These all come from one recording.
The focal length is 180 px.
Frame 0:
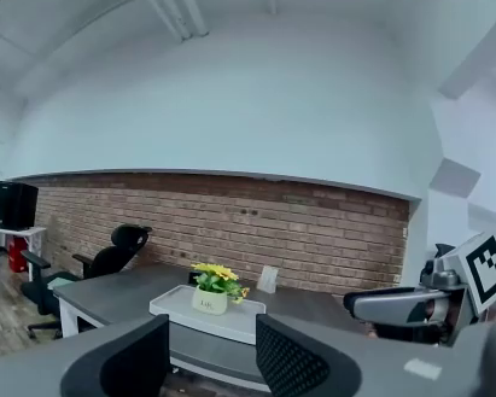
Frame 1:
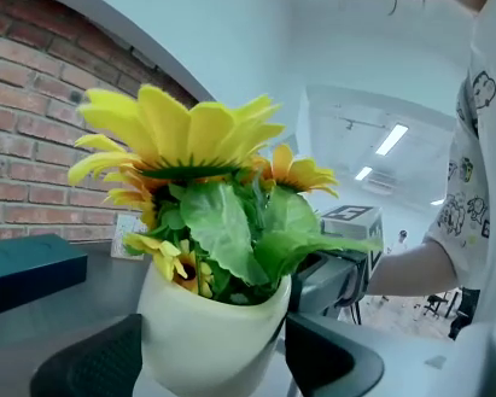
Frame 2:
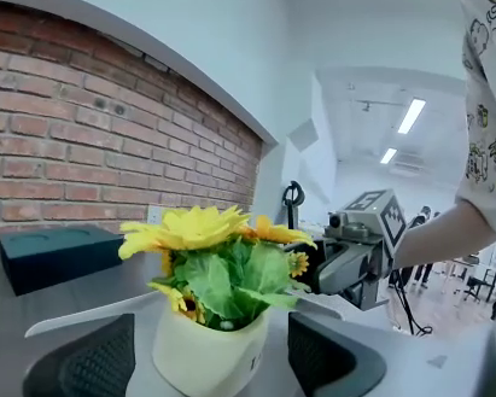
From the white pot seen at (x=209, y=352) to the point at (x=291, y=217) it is 45.6 in.
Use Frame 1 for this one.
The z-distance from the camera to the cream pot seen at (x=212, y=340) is 2.1 in.
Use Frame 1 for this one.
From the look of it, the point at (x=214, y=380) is 2.1 in from the camera.
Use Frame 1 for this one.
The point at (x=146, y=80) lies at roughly 21.6 in from the camera.
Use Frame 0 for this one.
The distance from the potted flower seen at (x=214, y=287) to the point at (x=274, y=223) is 26.6 in.
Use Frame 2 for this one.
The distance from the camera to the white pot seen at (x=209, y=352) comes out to 4.1 in.
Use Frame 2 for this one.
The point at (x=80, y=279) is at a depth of 8.9 in.
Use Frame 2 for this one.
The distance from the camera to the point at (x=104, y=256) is 11.4 in.
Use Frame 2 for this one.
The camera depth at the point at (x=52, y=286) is 6.9 in.
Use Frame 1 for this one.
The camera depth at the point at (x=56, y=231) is 13.6 in.
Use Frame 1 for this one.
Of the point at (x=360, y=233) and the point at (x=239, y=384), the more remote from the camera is the point at (x=360, y=233).
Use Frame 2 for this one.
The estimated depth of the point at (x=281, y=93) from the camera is 53.2 in.
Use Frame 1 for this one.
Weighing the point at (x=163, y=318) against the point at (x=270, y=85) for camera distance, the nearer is the point at (x=163, y=318).
